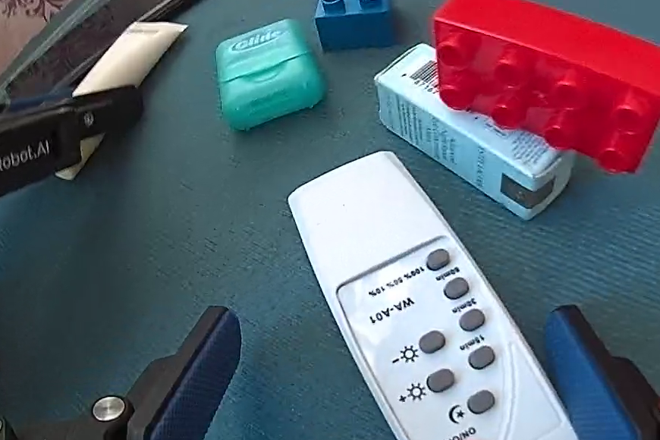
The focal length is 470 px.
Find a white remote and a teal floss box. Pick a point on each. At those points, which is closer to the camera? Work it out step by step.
White remote: at (430, 331), depth ≈ 11.1 cm
Teal floss box: at (268, 74), depth ≈ 17.3 cm
Comparison: 11.1 < 17.3
Closer: white remote
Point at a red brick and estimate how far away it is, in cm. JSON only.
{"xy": [555, 77], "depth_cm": 10.9}
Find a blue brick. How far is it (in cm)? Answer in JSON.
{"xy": [356, 10], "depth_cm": 19.1}
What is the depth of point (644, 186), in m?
0.14
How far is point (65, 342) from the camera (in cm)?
12.7
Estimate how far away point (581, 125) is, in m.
0.11
